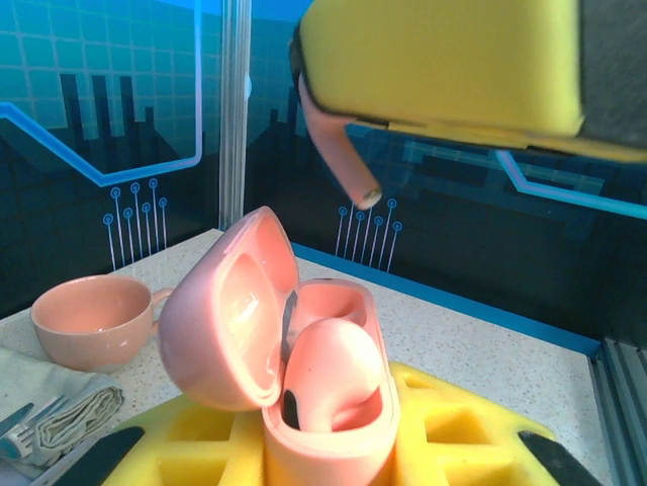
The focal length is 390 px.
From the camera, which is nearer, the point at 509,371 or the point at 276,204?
the point at 509,371

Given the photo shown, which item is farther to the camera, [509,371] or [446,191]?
[446,191]

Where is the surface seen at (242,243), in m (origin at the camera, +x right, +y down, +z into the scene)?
(-0.014, 0.000, 0.069)

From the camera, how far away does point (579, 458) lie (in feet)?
1.340

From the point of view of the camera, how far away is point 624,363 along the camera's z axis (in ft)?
1.853

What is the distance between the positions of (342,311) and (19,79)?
1.812 feet

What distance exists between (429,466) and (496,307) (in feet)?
2.300

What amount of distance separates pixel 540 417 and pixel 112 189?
2.179ft

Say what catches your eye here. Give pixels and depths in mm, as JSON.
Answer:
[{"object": "salmon-pink cup", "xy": [91, 322], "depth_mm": 471}]

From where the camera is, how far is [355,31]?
0.056m

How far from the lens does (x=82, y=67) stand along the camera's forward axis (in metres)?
0.518

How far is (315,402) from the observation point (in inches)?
2.29

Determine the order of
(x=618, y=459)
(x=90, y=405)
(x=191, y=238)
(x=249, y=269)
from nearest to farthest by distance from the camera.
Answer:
(x=249, y=269)
(x=90, y=405)
(x=618, y=459)
(x=191, y=238)

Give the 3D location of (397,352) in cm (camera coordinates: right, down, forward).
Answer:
(10.1, 14.9, 53.3)

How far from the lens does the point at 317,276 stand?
2.182 feet

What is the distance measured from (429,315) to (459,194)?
20.6 cm

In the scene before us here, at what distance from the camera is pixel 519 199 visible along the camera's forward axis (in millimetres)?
618

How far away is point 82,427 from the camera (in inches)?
13.28
